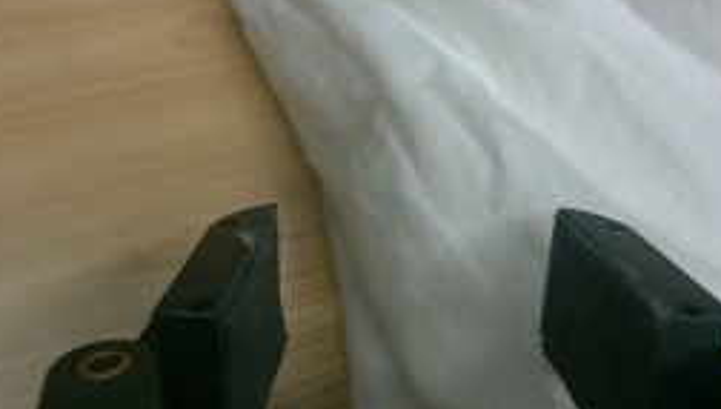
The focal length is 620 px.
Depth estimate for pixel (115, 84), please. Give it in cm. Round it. 15 cm
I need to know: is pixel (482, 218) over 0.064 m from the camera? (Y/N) Y
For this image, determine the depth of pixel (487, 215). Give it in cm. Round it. 12 cm
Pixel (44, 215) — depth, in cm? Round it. 13 cm
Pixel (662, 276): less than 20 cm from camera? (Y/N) Y
